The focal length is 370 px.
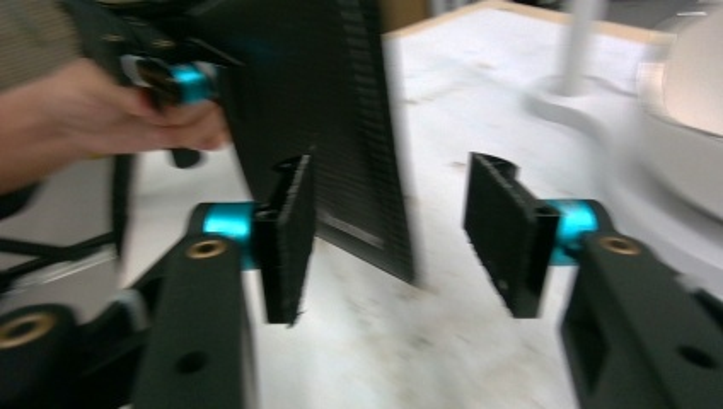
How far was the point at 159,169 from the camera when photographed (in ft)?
1.27

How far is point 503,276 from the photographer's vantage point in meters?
0.09

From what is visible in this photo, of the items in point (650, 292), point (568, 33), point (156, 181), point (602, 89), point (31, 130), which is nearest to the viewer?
point (650, 292)

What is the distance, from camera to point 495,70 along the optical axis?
1.265 ft

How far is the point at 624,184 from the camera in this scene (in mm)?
212

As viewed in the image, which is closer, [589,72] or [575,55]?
[575,55]

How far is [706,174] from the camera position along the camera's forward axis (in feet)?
0.51

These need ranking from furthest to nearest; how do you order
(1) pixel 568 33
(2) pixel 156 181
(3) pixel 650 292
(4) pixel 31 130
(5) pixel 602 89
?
(2) pixel 156 181, (5) pixel 602 89, (1) pixel 568 33, (4) pixel 31 130, (3) pixel 650 292

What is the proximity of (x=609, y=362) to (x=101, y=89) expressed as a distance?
0.26m

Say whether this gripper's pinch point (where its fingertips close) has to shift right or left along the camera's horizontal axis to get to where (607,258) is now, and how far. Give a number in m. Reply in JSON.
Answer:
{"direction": "right", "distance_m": 0.038}

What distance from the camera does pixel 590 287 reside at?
6.9 centimetres

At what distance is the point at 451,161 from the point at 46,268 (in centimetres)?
171.9

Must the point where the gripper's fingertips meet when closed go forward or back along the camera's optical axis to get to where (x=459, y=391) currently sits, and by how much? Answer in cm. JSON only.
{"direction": "forward", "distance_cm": 5.0}

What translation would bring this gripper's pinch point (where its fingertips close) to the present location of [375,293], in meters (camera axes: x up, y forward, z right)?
(-0.045, 0.098, 0.000)

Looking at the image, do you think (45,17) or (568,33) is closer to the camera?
(568,33)

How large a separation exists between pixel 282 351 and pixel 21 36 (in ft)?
9.05

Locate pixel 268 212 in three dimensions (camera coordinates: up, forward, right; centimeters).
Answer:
(-0.2, 8.3, -2.1)

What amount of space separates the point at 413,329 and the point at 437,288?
0.091 ft

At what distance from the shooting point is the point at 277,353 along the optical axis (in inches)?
7.73

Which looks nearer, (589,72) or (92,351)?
(92,351)

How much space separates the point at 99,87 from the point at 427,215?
210 millimetres

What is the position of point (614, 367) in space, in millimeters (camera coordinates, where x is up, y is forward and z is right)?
(-26, 59, 41)

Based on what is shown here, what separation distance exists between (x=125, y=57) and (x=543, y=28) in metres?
0.45

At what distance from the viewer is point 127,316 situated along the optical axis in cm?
6.9

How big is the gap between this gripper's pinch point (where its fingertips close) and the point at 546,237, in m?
0.04

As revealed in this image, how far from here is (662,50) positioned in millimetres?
179

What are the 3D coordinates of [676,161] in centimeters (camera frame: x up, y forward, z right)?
(1.9, 16.6, 14.2)
